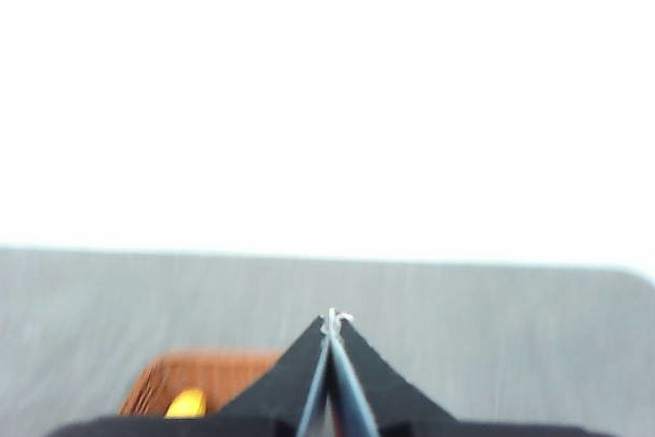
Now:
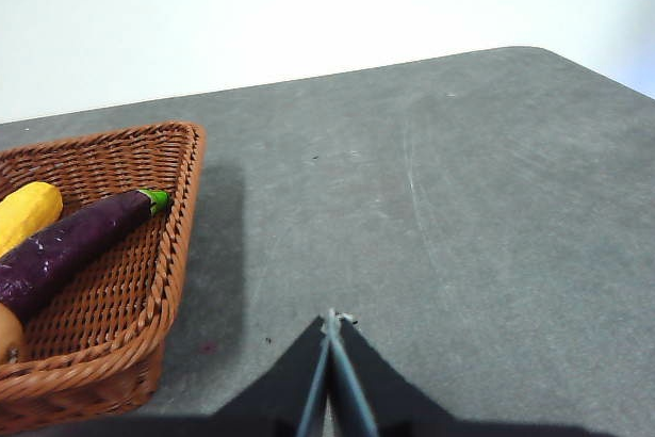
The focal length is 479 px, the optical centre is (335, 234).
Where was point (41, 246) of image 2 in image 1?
out of view
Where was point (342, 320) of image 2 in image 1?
on the gripper
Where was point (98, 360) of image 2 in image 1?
out of view
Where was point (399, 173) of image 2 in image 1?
out of view
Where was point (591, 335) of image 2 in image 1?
out of view
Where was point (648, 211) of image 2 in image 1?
out of view
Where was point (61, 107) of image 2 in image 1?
[214, 246]
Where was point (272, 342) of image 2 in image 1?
out of view
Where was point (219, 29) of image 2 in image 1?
[358, 214]
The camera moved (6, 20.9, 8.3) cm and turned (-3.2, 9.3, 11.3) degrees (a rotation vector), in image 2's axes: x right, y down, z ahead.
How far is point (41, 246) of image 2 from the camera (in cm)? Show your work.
In image 1: out of view, so can't triangulate
Estimated depth ≈ 30.0 cm
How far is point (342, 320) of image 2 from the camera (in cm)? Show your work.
In image 1: it moves with the camera, so can't triangulate
Estimated depth ≈ 12.6 cm
